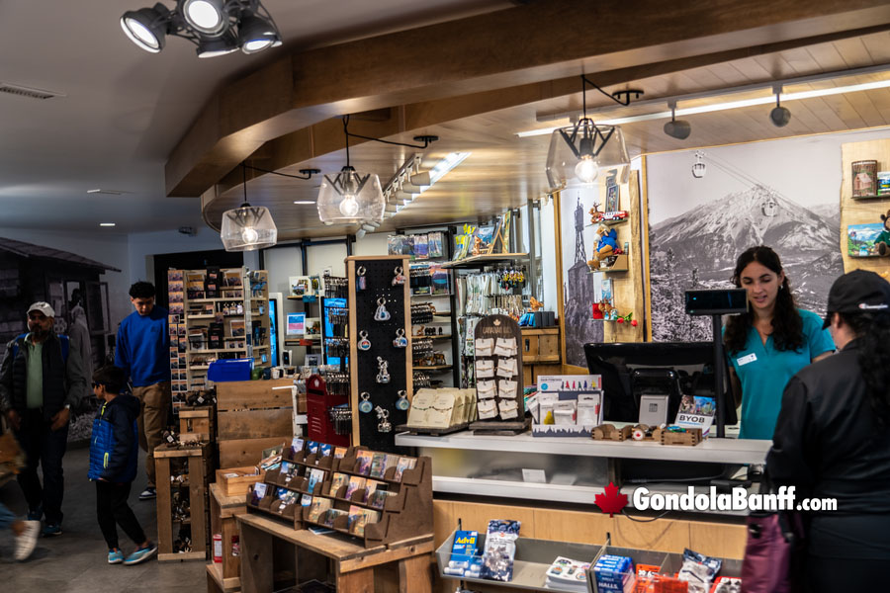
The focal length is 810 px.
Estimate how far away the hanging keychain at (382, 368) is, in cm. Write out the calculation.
Edge pixels: (380, 356), (379, 383)
Physical size ≈ 15.1 cm
Apparent size = √((380 - 379)² + (383 - 356)²) = 27 px
Depth = focal length × physical size / apparent size = 810 × 15.1 / 27 = 453.0 cm
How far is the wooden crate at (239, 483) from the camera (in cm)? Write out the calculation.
Edge pixels: (215, 482), (262, 479)
Physical size ≈ 27.4 cm
Apparent size = √((262 - 215)² + (482 - 479)²) = 47 px
Depth = focal length × physical size / apparent size = 810 × 27.4 / 47 = 472.2 cm
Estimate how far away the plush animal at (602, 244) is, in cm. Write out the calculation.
Edge pixels: (605, 224), (592, 269)
Physical size ≈ 41.5 cm
Apparent size = √((605 - 592)² + (269 - 224)²) = 47 px
Depth = focal length × physical size / apparent size = 810 × 41.5 / 47 = 715.2 cm
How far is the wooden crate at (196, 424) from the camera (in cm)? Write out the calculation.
Edge pixels: (196, 406), (196, 441)
Physical size ≈ 26.3 cm
Apparent size = 441 - 406 = 35 px
Depth = focal length × physical size / apparent size = 810 × 26.3 / 35 = 608.7 cm
